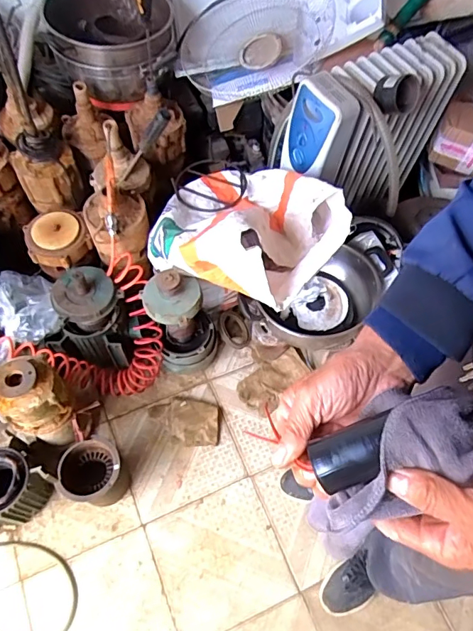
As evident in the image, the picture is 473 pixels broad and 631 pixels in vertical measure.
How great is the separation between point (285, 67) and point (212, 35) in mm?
291

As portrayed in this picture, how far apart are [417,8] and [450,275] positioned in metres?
1.271

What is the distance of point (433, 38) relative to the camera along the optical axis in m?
1.199

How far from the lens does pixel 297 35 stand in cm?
140.8

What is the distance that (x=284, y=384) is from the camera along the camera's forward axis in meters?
1.368

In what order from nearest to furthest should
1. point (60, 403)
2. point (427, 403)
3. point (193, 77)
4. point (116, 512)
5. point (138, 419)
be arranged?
point (427, 403) < point (60, 403) < point (116, 512) < point (138, 419) < point (193, 77)

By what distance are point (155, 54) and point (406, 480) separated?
1.419 m

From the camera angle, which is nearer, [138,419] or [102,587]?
[102,587]

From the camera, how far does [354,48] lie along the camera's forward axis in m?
1.258

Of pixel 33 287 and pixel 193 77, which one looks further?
pixel 193 77

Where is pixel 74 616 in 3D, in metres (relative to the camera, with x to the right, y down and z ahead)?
(-0.383, 0.714, 1.059)

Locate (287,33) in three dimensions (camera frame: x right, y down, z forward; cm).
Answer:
(15.5, -85.1, 142.2)

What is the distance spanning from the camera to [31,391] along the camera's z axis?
3.189 ft

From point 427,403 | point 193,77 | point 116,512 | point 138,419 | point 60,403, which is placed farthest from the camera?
point 193,77

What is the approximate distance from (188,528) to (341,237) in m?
0.817

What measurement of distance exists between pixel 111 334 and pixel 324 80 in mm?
825

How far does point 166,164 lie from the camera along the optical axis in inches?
57.97

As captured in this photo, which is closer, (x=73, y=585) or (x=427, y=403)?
(x=427, y=403)

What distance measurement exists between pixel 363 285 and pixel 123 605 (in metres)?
1.037

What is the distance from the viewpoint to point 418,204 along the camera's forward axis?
4.578 feet

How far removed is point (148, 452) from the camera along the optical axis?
4.162ft

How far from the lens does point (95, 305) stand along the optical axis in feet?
3.799

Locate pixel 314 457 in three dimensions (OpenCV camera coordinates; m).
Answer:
(0.058, 0.104, 0.328)
